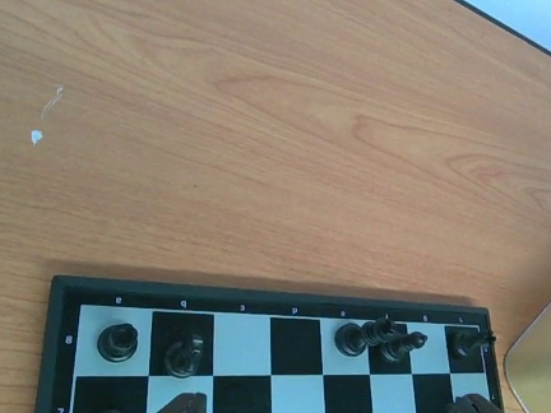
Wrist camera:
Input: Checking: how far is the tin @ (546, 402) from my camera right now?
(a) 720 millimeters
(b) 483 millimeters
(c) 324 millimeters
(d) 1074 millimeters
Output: (c) 324 millimeters
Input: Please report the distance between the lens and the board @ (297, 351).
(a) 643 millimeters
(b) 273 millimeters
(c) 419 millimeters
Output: (b) 273 millimeters
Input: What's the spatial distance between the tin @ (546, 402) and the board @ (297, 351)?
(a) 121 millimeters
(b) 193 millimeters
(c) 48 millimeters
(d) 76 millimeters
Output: (b) 193 millimeters
